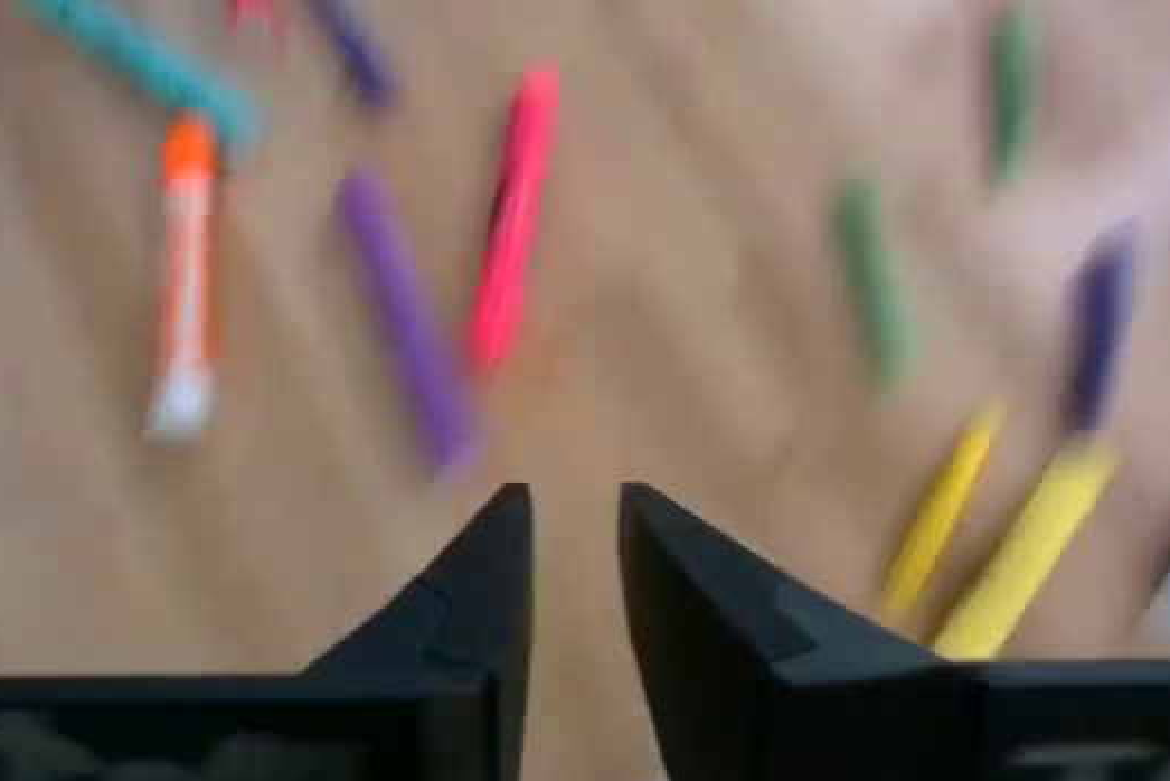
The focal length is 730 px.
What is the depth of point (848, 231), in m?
0.30
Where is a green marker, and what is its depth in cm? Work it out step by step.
Location: (864, 247)
Endpoints: (847, 181), (900, 378)
Size in pixels = sqrt((900 - 847)^2 + (378 - 181)^2) = 204 px
Actual size ≈ 8.7 cm
Depth = focal length * actual size / size in pixels = 730 * 8.7 / 204 = 31.1 cm
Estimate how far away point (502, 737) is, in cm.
6.4
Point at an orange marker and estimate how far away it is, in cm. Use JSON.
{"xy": [182, 401], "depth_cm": 25.8}
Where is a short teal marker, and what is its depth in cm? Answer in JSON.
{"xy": [177, 81], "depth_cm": 29.1}
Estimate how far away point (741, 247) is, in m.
0.30
